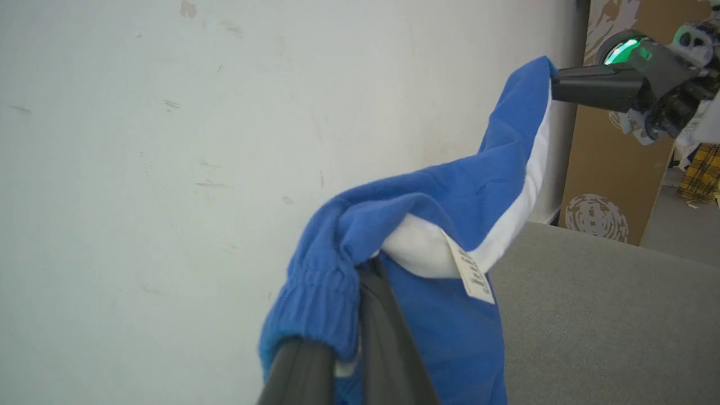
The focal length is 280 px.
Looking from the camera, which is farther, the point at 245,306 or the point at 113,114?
the point at 245,306

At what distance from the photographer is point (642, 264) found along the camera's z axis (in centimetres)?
46.6

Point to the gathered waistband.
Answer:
(315, 298)

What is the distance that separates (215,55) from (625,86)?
0.386 meters

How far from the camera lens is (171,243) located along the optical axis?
0.318m

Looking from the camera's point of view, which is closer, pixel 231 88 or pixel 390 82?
pixel 231 88

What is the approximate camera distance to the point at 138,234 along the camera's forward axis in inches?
11.60

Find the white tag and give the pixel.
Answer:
(472,272)

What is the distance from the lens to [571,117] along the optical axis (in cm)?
100.5

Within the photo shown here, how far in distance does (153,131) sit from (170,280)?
0.176m

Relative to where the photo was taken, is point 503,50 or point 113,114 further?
point 503,50

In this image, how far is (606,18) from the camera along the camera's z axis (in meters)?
0.783

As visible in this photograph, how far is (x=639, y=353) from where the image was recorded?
13.26 inches

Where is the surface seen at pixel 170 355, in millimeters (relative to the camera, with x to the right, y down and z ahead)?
(-248, 212, 352)

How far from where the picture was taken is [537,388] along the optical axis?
328 millimetres

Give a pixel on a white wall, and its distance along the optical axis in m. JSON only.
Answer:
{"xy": [169, 141], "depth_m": 0.291}

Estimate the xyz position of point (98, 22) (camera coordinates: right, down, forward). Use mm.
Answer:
(-235, -156, 234)

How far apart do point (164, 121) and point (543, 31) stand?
968 mm

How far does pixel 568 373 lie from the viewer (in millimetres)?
335

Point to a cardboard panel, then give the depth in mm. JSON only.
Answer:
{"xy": [607, 169], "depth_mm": 885}

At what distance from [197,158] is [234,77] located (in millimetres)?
104
